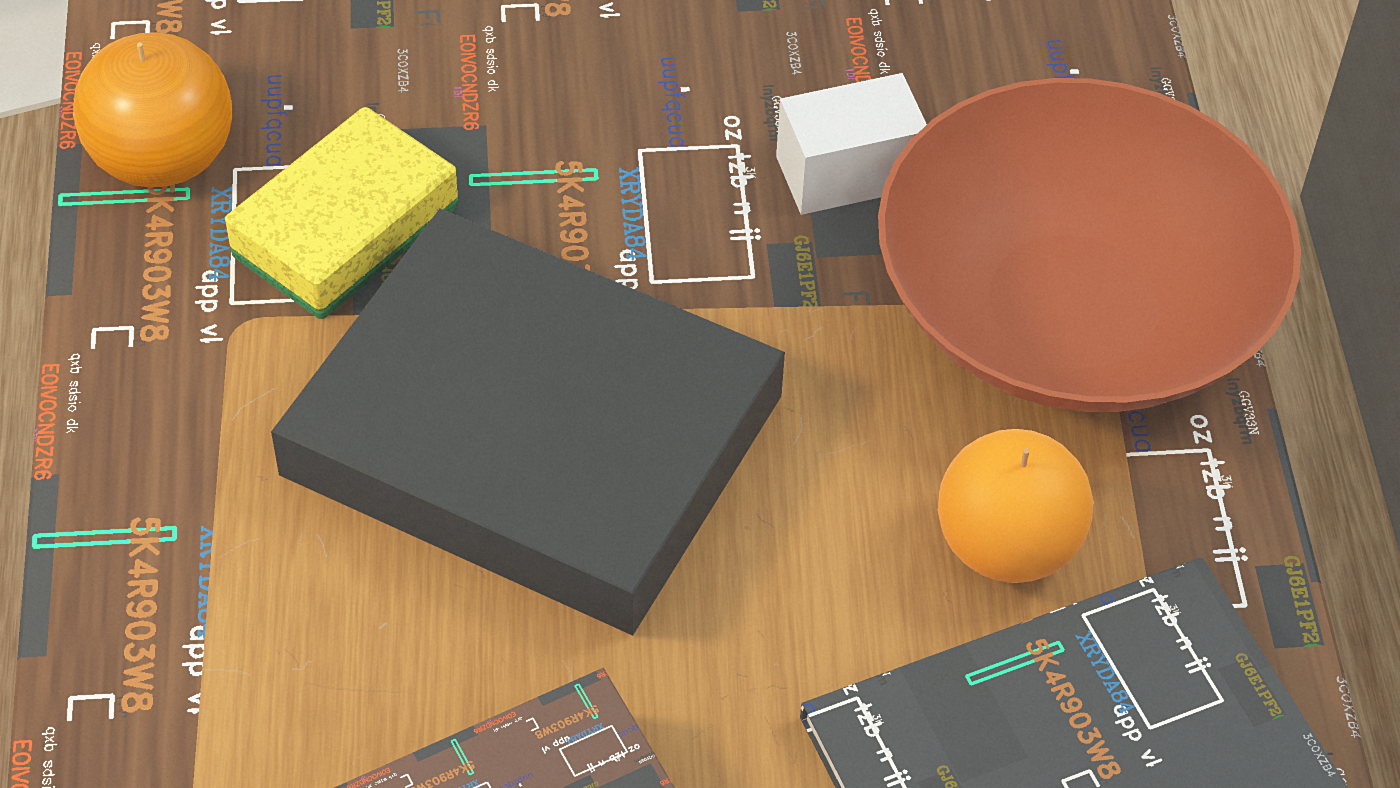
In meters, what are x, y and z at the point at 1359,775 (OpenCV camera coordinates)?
(0.270, 0.156, 1.118)

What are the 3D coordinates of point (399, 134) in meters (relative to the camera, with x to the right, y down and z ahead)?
(-0.141, -0.121, 1.277)

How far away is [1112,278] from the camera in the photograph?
126.6cm

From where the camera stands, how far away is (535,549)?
1134mm

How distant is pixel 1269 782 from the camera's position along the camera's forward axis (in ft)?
3.606

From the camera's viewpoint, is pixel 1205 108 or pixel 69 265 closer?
pixel 69 265

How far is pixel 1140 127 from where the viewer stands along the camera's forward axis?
127.7 cm

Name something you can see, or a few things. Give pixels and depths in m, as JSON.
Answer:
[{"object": "bowl", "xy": [1088, 243], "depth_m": 1.278}, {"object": "block", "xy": [845, 140], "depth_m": 1.265}]

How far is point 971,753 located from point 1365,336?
106.7 centimetres

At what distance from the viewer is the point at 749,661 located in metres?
1.143

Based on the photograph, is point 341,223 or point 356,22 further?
point 356,22

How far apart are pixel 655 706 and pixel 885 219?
0.249 meters

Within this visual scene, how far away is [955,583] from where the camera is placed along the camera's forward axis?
116.9cm

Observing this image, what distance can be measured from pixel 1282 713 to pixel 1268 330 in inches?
6.82

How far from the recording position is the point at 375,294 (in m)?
1.212

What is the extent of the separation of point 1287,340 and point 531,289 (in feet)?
3.504

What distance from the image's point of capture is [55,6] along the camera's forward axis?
2.318 m

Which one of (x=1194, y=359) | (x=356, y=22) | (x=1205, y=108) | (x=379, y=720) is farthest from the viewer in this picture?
(x=1205, y=108)
